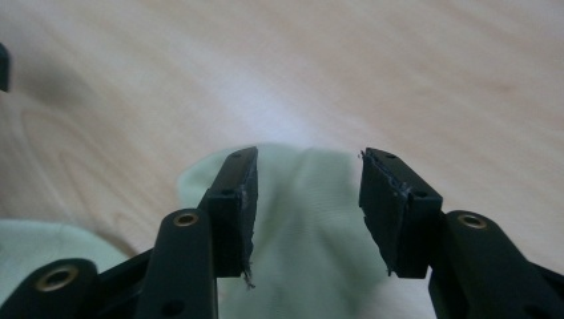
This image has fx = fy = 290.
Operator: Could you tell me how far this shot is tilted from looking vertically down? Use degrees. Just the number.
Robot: 26
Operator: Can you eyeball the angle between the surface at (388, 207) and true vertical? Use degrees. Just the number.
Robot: 0
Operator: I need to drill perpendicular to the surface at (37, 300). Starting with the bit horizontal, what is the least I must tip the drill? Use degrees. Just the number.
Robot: 44
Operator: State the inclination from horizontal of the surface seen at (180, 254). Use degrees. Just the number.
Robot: 44
